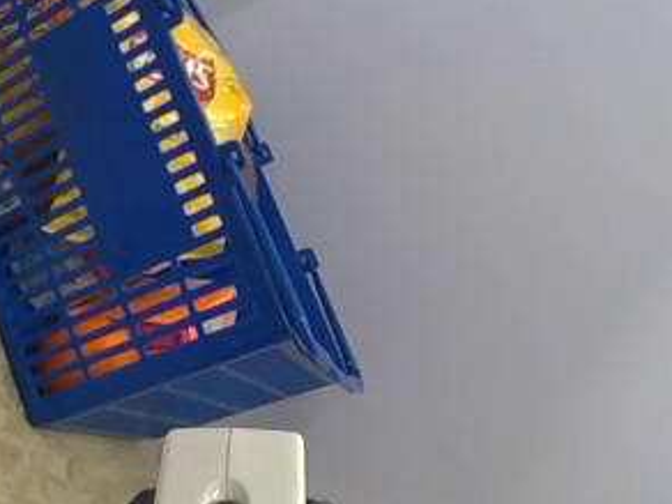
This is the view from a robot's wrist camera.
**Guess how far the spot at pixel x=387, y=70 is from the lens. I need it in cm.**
94.3 cm

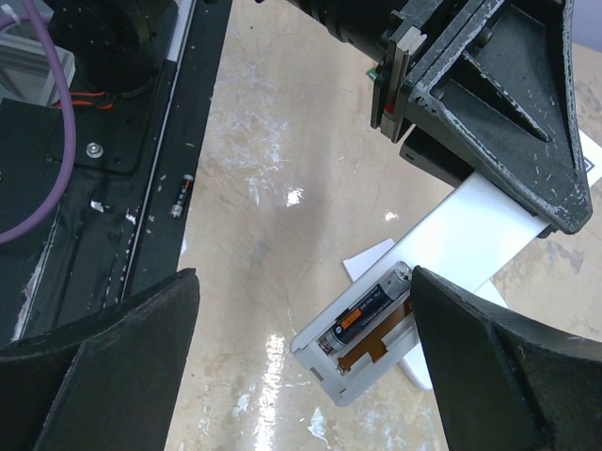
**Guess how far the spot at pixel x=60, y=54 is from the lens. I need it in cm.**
31.9 cm

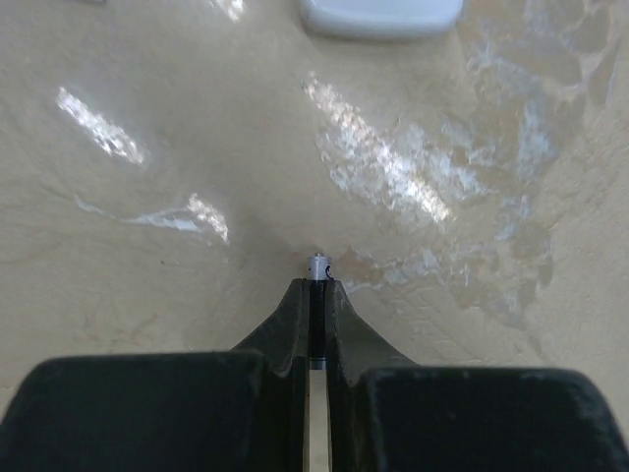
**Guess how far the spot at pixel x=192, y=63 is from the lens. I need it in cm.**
13.4 cm

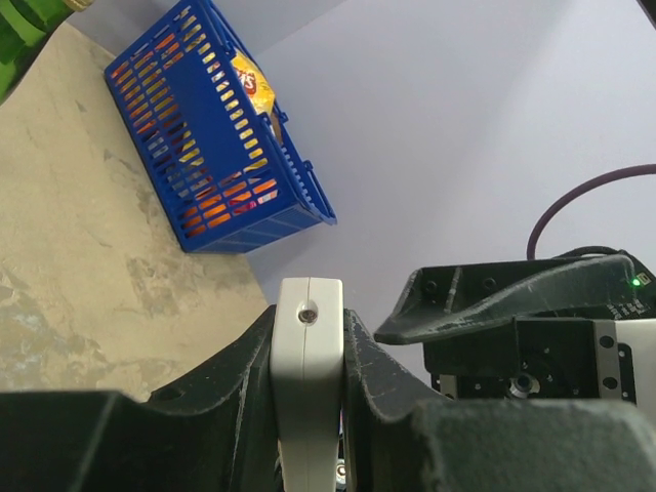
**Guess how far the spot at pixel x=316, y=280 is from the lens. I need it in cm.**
12.6 cm

